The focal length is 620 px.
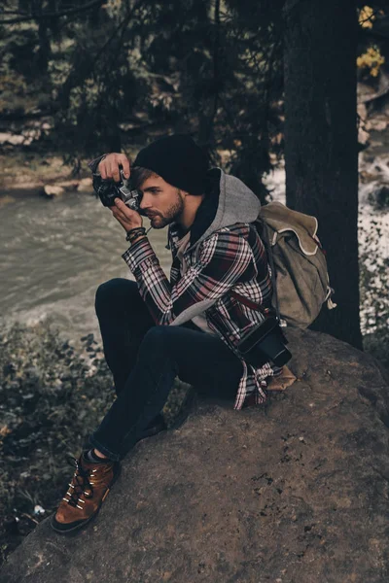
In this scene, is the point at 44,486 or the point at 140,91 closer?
the point at 44,486

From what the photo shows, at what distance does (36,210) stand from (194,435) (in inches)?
536

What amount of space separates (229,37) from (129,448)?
4549 mm

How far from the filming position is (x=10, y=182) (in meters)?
17.8

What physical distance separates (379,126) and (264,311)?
19608 millimetres

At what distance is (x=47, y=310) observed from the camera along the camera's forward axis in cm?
1086

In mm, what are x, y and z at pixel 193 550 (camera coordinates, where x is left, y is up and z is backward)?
(7, -1200, -2883)

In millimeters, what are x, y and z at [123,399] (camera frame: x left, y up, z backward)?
(359, -553, -3172)

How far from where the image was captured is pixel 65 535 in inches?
122

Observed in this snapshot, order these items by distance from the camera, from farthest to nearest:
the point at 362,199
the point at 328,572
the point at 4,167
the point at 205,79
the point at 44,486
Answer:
the point at 4,167, the point at 362,199, the point at 205,79, the point at 44,486, the point at 328,572

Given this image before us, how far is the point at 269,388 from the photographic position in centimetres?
361

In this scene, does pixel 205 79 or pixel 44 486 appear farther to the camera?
pixel 205 79

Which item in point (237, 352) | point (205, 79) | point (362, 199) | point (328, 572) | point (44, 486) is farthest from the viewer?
point (362, 199)

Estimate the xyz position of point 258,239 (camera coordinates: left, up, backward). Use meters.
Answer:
(-0.34, 0.28, -3.33)

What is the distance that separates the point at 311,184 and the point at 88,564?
123 inches

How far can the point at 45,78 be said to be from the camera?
20297 millimetres

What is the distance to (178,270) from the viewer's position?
3.53m

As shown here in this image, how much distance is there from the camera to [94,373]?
7184mm

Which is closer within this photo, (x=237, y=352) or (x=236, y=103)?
(x=237, y=352)

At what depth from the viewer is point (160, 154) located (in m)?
3.20

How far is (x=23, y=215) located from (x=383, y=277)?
31.6 feet

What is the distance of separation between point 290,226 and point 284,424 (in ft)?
3.58

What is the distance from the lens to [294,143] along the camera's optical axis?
4777 millimetres
